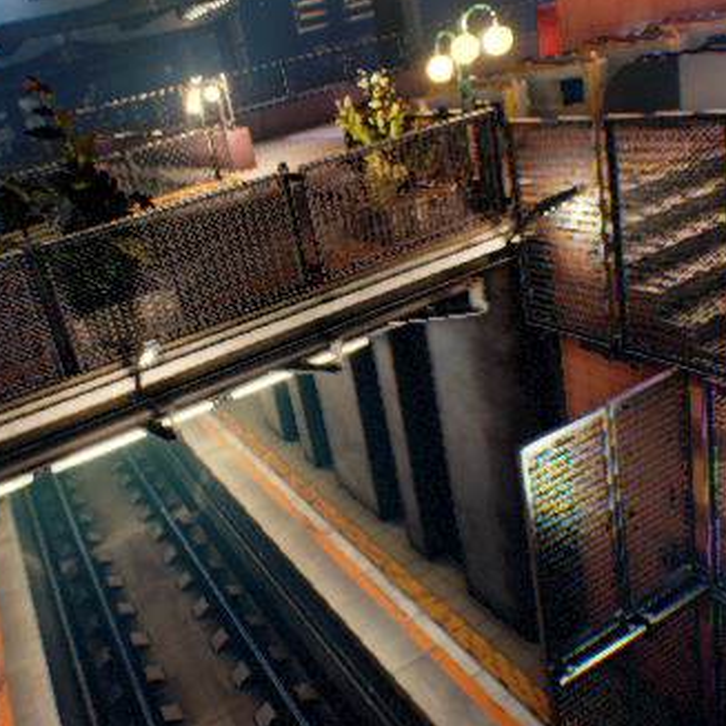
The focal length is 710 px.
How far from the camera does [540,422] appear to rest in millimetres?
9621

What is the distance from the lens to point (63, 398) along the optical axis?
6.07 m

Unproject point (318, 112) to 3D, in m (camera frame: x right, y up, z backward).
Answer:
(-1.58, 8.24, -22.66)

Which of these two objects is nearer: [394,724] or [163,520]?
[394,724]

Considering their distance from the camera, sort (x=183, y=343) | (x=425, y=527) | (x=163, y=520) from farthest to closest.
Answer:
(x=163, y=520) > (x=425, y=527) > (x=183, y=343)

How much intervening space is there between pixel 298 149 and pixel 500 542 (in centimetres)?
1151

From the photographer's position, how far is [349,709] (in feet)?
39.4

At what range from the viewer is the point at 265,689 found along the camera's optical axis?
1230cm

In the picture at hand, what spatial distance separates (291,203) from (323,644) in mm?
8567

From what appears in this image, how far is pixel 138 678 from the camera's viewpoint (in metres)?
12.6

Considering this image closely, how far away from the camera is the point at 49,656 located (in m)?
12.6

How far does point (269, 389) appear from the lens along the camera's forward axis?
54.9 ft

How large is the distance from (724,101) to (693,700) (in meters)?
7.61

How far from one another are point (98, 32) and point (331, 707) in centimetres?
5899

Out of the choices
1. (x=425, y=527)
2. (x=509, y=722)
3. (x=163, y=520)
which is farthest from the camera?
(x=163, y=520)

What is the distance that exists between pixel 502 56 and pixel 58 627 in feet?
76.3

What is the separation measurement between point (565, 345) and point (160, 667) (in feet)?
30.4

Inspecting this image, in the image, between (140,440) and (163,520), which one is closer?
(163,520)

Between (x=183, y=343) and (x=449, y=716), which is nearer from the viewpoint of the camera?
(x=183, y=343)

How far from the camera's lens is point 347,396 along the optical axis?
518 inches

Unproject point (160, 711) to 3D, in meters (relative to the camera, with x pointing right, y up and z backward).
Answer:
(-3.45, -5.75, -11.93)

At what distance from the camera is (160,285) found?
6.65 metres

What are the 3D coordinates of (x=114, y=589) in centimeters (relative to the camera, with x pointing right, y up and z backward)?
(-544, -484, -1506)
